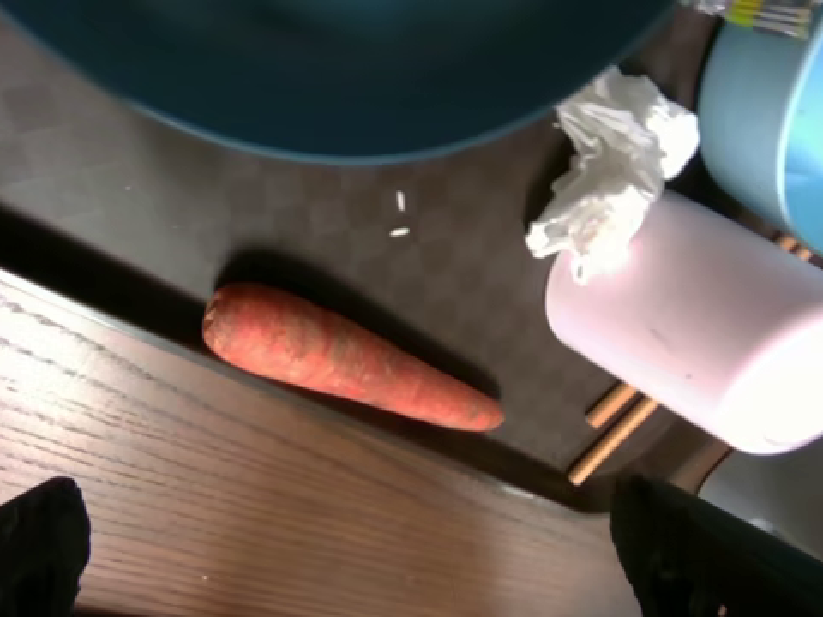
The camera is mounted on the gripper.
Operator: In image pixels, stepping by dx = x of the orange carrot minus x of the light-blue cup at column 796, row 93 moves you which way, left or right?
Robot: Left.
Operator: The arm nudges the orange carrot directly toward the light-blue cup. In which image direction does the orange carrot move, right or left?
Robot: Right.
